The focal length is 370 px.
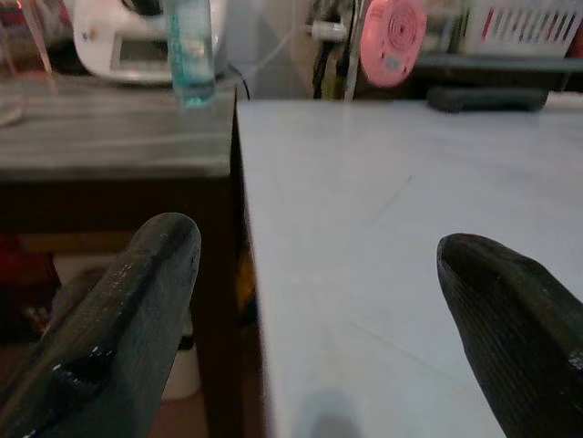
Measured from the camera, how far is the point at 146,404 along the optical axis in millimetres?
69

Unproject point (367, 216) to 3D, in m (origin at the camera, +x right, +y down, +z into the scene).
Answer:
(0.056, -0.001, 0.291)

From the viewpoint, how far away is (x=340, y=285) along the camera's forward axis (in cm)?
21.6

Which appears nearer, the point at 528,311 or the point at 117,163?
the point at 528,311

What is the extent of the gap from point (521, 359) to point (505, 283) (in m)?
0.014

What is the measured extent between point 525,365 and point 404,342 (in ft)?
0.385

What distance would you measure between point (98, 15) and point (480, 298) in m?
0.855

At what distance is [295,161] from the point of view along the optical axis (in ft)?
1.295

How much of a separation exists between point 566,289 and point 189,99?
59.2 centimetres

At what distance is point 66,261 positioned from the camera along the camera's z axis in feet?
3.014

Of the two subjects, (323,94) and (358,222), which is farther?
(323,94)

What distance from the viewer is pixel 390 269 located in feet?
0.757

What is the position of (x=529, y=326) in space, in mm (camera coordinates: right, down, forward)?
(41, 19, 66)

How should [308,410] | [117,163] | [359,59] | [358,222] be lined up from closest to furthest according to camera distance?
1. [308,410]
2. [358,222]
3. [117,163]
4. [359,59]

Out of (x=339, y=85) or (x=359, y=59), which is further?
(x=339, y=85)

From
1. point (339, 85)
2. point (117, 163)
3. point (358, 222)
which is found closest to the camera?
point (358, 222)

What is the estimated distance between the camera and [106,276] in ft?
0.231

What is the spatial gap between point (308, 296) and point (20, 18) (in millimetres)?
912

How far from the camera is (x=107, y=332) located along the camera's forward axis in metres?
0.058

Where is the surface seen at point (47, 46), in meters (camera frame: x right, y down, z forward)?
(-0.546, -0.377, 0.807)

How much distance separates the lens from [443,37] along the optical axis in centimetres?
69.5

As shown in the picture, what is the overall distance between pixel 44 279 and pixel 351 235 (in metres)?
1.003

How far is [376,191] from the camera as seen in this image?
33.4 cm
